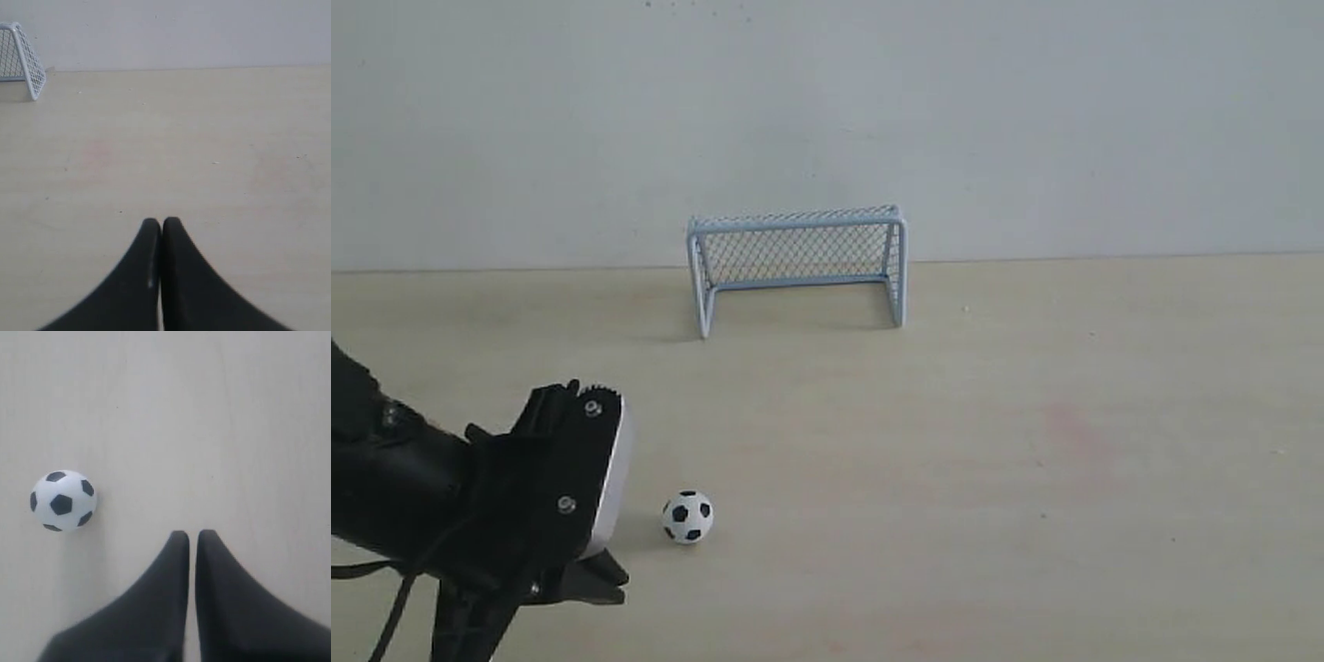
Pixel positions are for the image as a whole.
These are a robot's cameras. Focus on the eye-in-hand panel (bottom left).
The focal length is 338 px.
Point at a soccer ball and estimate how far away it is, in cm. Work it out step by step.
Pixel: (62, 500)
Endpoints: (49, 473), (77, 528)
Apparent size = sqrt((77 - 49)^2 + (528 - 473)^2) = 62 px
Actual size: about 3.4 cm
Distance from the camera = focal length * actual size / apparent size = 338 * 3.4 / 62 = 18.5 cm
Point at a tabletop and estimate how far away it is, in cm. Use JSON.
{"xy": [305, 435], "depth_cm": 17.2}
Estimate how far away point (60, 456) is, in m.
0.215
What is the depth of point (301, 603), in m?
0.171
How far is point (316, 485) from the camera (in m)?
0.170
